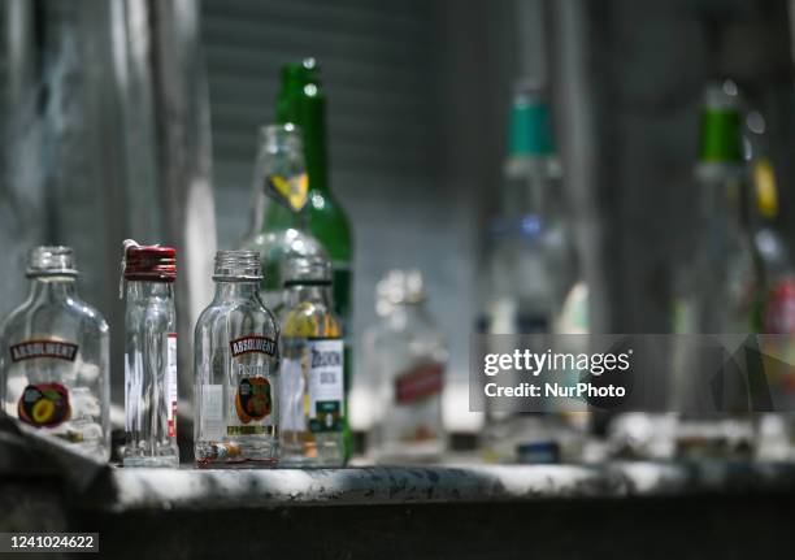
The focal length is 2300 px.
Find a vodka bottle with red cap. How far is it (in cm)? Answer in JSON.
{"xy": [148, 357], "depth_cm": 129.2}
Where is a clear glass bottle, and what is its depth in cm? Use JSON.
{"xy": [533, 280], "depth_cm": 179.0}
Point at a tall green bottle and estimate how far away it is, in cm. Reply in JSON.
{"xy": [324, 203], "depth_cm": 152.7}
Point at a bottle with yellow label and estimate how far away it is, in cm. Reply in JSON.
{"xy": [311, 368], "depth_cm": 138.0}
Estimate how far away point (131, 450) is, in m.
1.293
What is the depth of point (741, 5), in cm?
213.2
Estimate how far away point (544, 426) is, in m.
1.747
